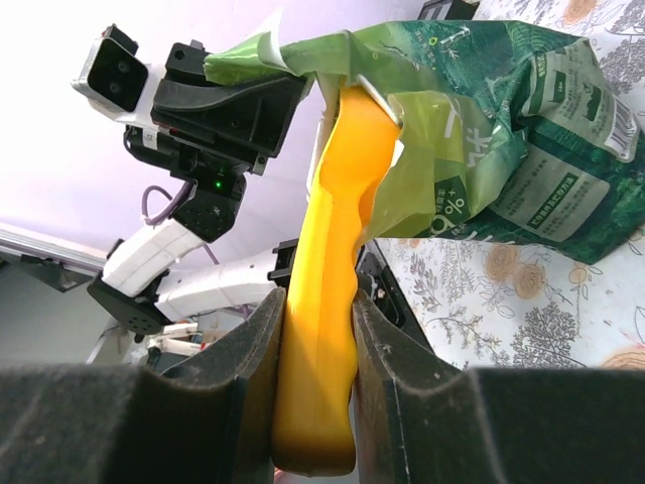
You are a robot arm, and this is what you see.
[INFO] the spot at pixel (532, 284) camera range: 29.5 cm.
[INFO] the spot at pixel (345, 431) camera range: 9.9 cm.
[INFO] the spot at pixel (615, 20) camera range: 30.1 cm.
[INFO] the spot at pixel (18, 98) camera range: 70.1 cm.
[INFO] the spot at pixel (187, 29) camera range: 68.7 cm.
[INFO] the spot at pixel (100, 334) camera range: 88.9 cm.
